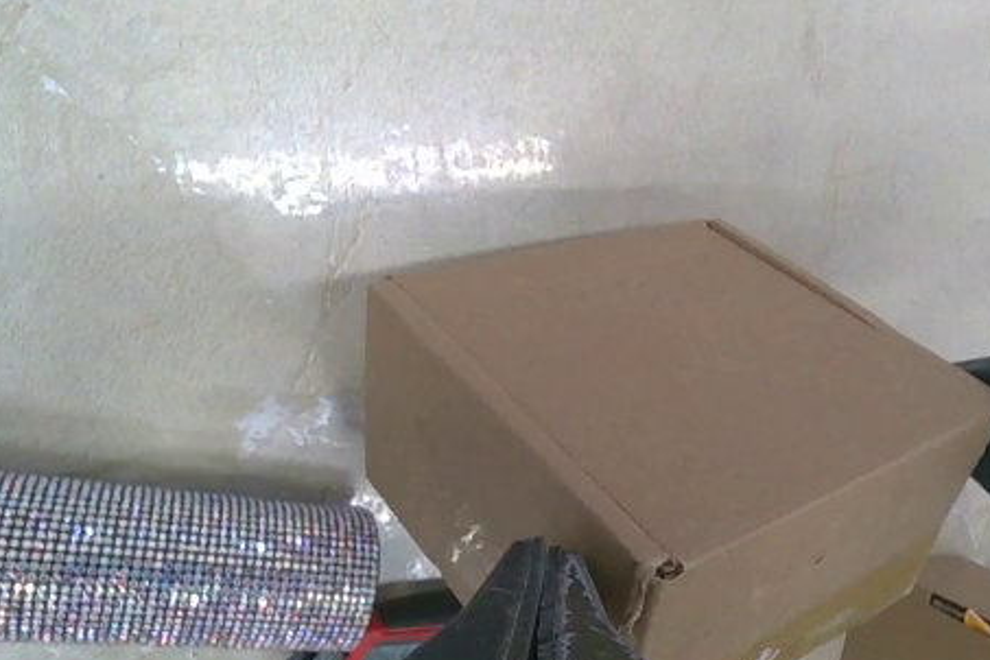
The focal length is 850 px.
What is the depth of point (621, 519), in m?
0.14
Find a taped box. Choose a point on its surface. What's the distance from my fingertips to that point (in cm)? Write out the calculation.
Where the fingertips would meet: pixel (548, 560), depth ≈ 14.8 cm
Taped box: pixel (652, 401), depth ≈ 17.2 cm
Ahead = object depth − fingertip depth = 17.2 − 14.8 = 2.4 cm
Right of the fingertips ≈ 2.0 cm
Down from the fingertips ≈ -2.8 cm
Distance = √(ahead² + right² + down²) = √(2.4² + 2.0² + (-2.8)²) = 4.2 cm
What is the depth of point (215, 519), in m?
0.21
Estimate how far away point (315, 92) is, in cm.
22.3
